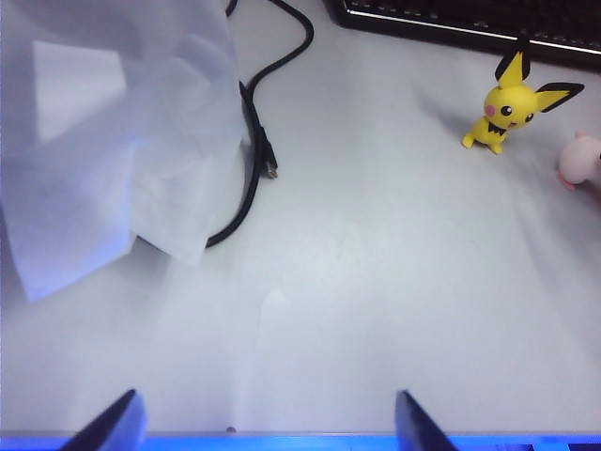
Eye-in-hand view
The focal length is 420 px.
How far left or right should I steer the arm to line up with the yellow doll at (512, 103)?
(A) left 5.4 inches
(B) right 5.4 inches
(B) right 5.4 inches
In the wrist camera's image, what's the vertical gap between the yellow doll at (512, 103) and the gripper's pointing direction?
up 0.6 inches
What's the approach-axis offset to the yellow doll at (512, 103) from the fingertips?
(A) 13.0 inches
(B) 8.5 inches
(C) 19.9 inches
(B) 8.5 inches
